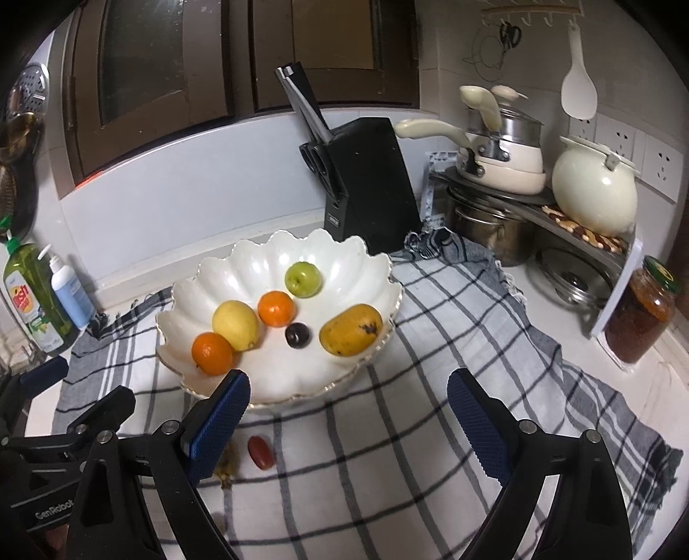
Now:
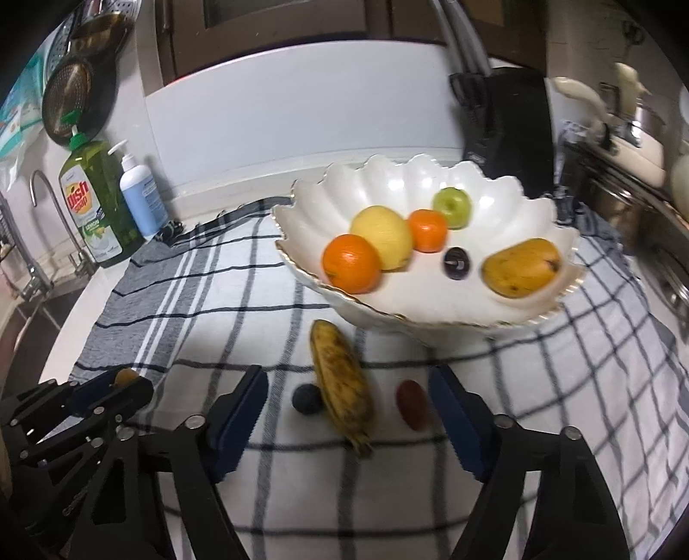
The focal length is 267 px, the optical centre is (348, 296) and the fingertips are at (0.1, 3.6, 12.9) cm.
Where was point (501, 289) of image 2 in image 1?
[333, 352]
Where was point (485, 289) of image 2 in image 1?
[323, 352]
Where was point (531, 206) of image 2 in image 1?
[373, 263]
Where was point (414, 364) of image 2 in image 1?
[264, 423]
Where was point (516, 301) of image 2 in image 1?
[346, 360]
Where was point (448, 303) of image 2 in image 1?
[290, 371]
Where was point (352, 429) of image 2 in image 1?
[217, 471]
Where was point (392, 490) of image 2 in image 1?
[255, 511]
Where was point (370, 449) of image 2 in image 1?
[229, 484]
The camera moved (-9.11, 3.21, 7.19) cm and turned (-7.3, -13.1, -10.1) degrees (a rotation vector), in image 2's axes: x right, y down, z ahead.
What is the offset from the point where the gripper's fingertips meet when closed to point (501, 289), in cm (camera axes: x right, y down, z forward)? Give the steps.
In image 1: (333, 352)
Lens distortion: too large to triangulate
Depth by eye: about 19.9 cm
Right of the camera: about 12.9 cm
Down from the camera: about -0.6 cm
Offset = (right, down, depth) - fingertips = (12.9, -0.6, 19.9) - (0.1, 3.6, 12.9) = (12.8, -4.2, 7.0) cm
Between the fingers? no
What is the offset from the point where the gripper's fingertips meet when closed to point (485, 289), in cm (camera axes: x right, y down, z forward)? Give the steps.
In image 1: (323, 352)
Lens distortion: too large to triangulate
Depth by eye: about 21.7 cm
Right of the camera: about 12.4 cm
Down from the camera: about -0.6 cm
Offset = (right, down, depth) - fingertips = (12.4, -0.6, 21.7) - (0.1, 3.6, 12.9) = (12.3, -4.2, 8.8) cm
Between the fingers? no
